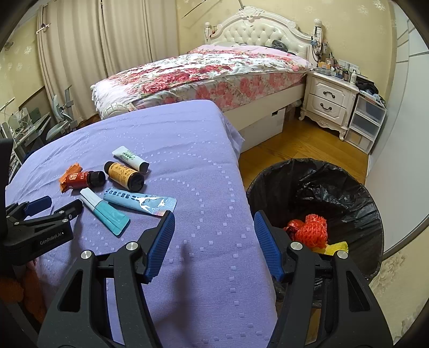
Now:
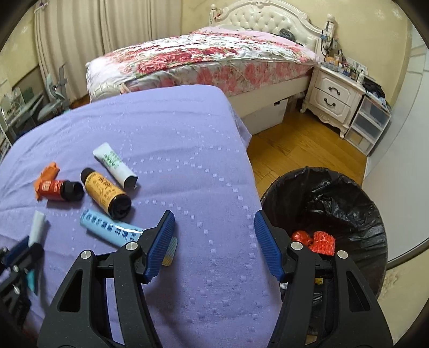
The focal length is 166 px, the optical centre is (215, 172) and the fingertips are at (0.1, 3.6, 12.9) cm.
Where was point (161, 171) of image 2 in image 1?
[166, 160]
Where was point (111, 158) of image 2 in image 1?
[128, 154]
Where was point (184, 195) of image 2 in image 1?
[183, 173]
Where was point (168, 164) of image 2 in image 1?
[171, 155]
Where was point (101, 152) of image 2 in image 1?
[119, 151]
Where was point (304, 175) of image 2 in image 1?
[290, 165]
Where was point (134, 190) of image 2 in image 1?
[146, 174]
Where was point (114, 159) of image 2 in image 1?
[131, 154]
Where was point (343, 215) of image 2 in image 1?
[333, 199]
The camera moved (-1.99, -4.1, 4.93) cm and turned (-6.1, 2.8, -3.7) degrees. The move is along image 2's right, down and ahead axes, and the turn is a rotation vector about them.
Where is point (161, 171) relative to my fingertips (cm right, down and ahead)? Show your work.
Same point in image 1: (166, 160)
Lens distortion: small
Corrected for the turn = (166, 160) rotated by (6.1, -2.8, 3.7) degrees = (158, 138)
Disparity in y = 138 − 171 = -33 px
Pixels from centre = 138 − 172 = -34 px
Depth = (focal length × move down − pixels from centre × move ahead) / disparity = (166 × (-4.1) − (-34) × 4.93) / (-33) = (-680.6 − (-167.62)) / (-33) = -512.98 / (-33) = 15.5 cm
Right of the camera ≈ -5.2 cm
Down from the camera ≈ -0.1 cm
From the fingertips = (right, down, depth) − fingertips = (-5.2, -0.1, 15.5) − (0.1, 3.6, 12.9) = (-5.3, -3.7, 2.6) cm
Is that point where the fingertips would close? no
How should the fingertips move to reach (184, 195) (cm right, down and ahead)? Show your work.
Same point in image 1: (183, 173)
Lens distortion: small
Corrected for the turn = (183, 173) rotated by (6.1, -2.8, 3.7) degrees = (175, 153)
Disparity in y = 153 − 195 = -42 px
Pixels from centre = 153 − 172 = -19 px
Depth = (focal length × move down − pixels from centre × move ahead) / disparity = (166 × (-4.1) − (-19) × 4.93) / (-42) = (-680.6 − (-93.67)) / (-42) = -586.93 / (-42) = 14.0 cm
Right of the camera = (x − centre x) × depth / focal length = (184 − 215) × 14.0 / 166 = -2.6 cm
Down from the camera = (y − centre y) × depth / focal length = (195 − 172) × 14.0 / 166 = 1.9 cm
From the fingertips = (right, down, depth) − fingertips = (-2.6, 1.9, 14.0) − (0.1, 3.6, 12.9) = (-2.7, -1.7, 1.1) cm
Is that point where the fingertips would close? maybe
